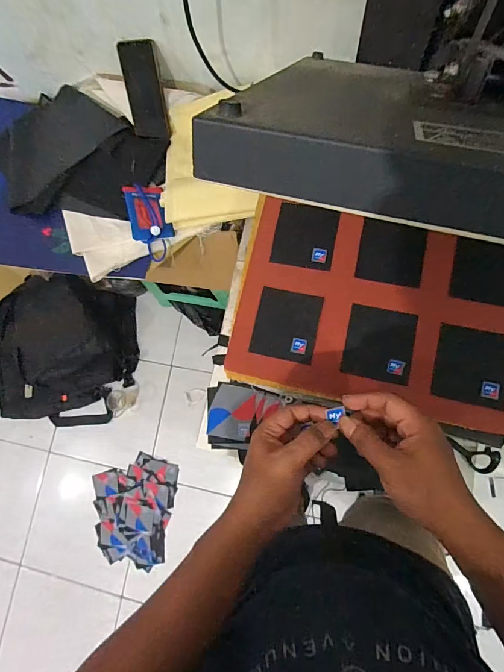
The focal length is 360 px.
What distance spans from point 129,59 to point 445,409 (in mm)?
833

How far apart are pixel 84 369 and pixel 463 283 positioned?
1223 mm

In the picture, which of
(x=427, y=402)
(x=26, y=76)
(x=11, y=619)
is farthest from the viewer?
(x=11, y=619)

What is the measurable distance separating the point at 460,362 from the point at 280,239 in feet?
0.980

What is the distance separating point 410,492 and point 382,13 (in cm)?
55.5

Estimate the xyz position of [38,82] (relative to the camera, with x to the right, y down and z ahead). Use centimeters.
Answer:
(-47.5, -56.4, 79.2)

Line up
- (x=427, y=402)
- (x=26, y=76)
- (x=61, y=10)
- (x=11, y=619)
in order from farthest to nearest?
(x=11, y=619) > (x=26, y=76) > (x=61, y=10) > (x=427, y=402)

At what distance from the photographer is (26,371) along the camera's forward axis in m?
1.288

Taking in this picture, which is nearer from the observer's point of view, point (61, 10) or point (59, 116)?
point (61, 10)

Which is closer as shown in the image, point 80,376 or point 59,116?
point 59,116

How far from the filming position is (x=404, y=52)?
1.547 feet

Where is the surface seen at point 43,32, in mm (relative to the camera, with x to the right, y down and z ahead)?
(-403, -586, 685)

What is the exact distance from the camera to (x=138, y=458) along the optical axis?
4.115 ft

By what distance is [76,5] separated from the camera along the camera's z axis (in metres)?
0.661

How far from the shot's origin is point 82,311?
1282 millimetres

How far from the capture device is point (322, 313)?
0.505 m

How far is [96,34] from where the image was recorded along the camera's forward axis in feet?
2.305

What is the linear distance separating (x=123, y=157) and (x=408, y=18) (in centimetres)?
56.6

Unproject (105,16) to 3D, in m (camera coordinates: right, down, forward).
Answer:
(-0.285, -0.619, 0.690)

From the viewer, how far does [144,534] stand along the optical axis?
119.3 cm

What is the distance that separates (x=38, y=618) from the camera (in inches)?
49.24

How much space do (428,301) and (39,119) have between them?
0.928 m

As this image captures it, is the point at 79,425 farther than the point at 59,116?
Yes
